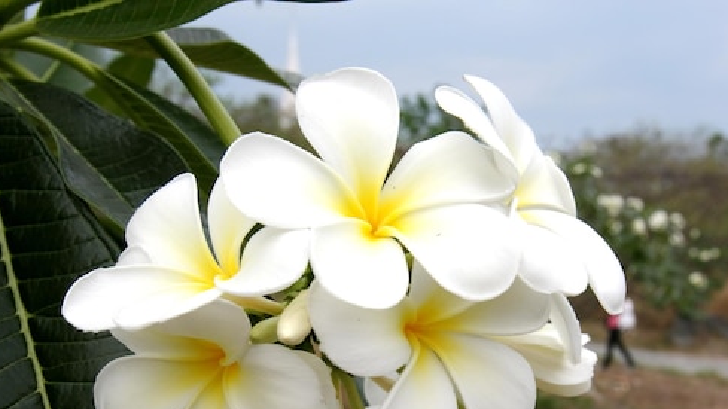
The vector from the plumeria flower cluster seen at (x=344, y=310) to pixel (x=340, y=335) has a length of 0.007 m.
In camera coordinates, the white plumeria flower seen at (x=375, y=200) has a depth of 0.412 m.
Measured from the camera, pixel (x=11, y=393) is 0.426 m away.
The plumeria flower cluster seen at (x=344, y=310) sits 0.403 m from the camera.
From the lens, pixel (x=344, y=277) is about 0.401 m away.
The distance between the lens and pixel (x=340, y=335) is 0.403 m.
The camera sees pixel (x=355, y=168) at a depth of 0.411 m.
